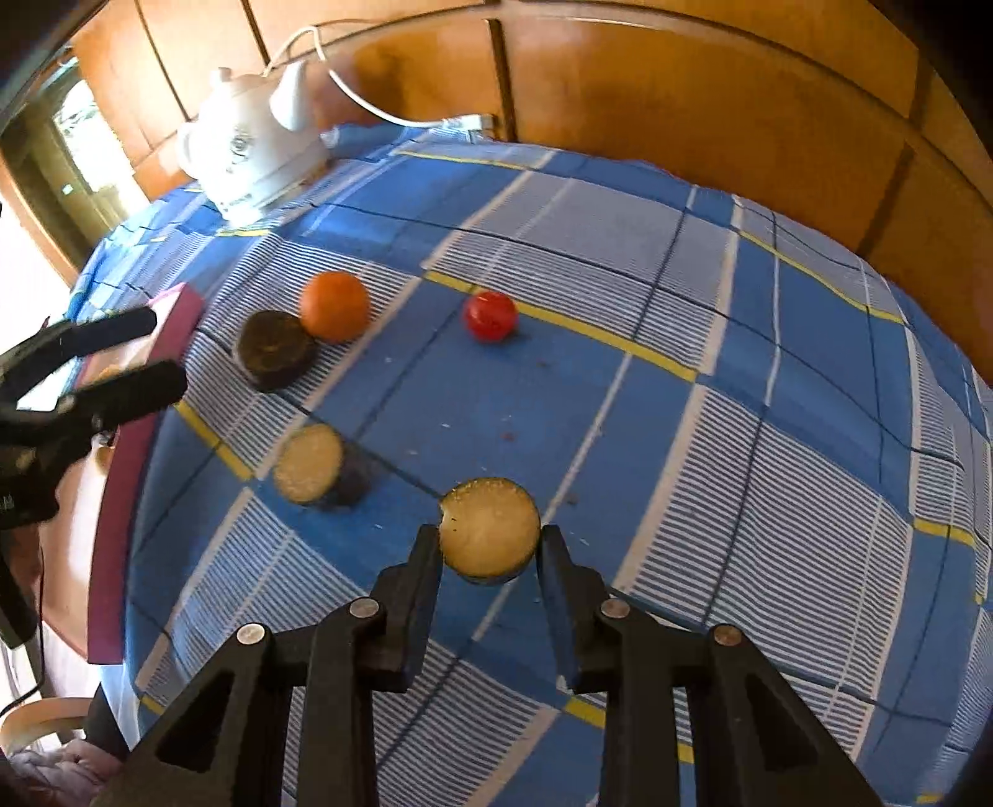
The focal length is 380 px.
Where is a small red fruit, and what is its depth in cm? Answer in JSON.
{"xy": [491, 316], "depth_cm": 17.8}
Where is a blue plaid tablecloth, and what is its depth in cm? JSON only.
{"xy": [713, 385], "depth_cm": 16.3}
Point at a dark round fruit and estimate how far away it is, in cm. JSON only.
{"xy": [272, 348], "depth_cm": 17.6}
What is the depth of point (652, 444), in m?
0.157
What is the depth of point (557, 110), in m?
0.271
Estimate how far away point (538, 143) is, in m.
0.317
